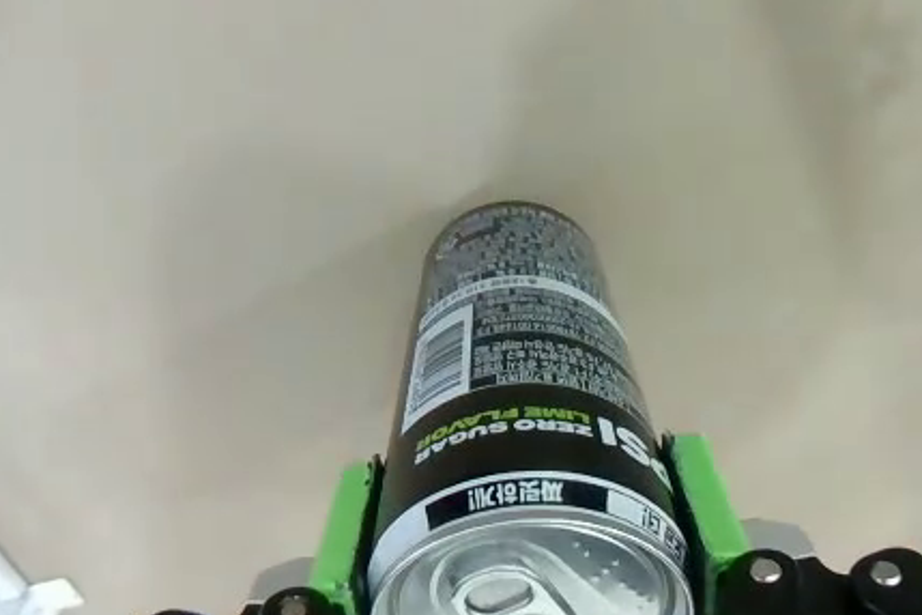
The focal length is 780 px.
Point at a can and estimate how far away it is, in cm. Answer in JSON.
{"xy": [525, 575], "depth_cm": 10.6}
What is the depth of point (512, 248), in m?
0.192
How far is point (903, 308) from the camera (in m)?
0.248
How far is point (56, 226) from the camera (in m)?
0.258
